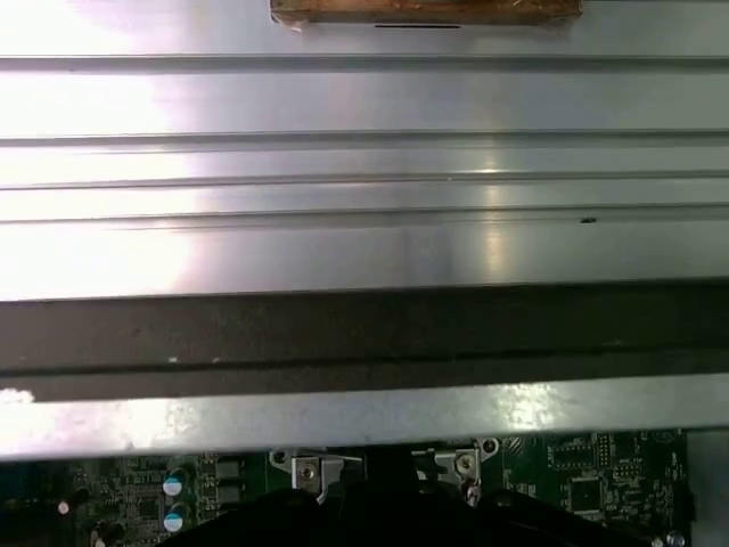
**Question:** is the point at (268, 489) nearer to camera compared to the point at (414, 231)
**Answer:** yes

**Question:** The point at (414, 231) to the point at (621, 448), how far? I need it in centimetres.
**Answer:** 14.2 cm

**Question:** Check: the point at (621, 448) nearer than 30 cm to camera?
**Answer:** yes

**Question:** At what distance from the camera does the point at (497, 133) appear? I need it in centimetres.
**Answer:** 23.7 cm

